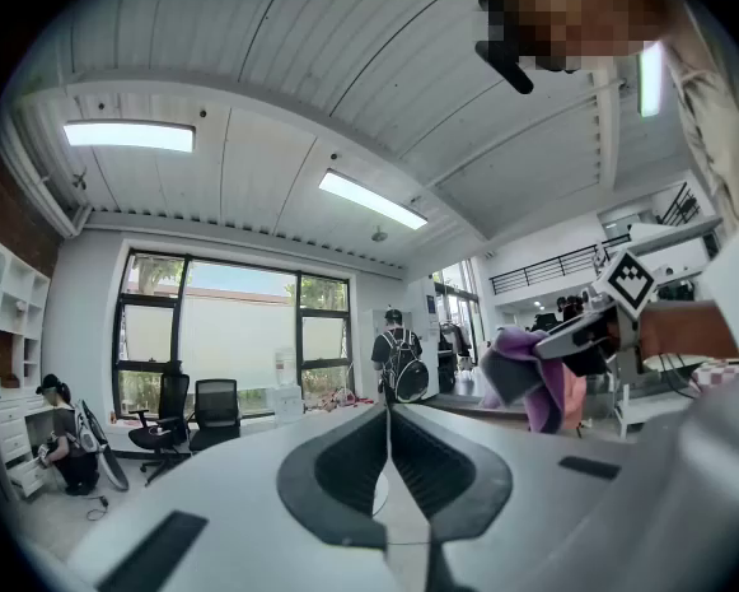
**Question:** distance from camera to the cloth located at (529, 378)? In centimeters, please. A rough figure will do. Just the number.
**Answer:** 19

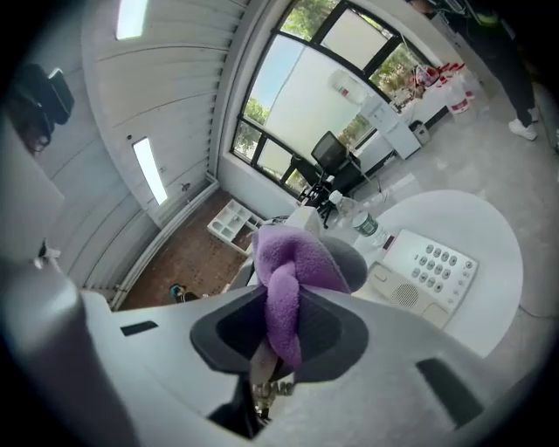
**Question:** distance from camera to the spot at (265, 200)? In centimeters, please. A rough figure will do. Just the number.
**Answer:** 330

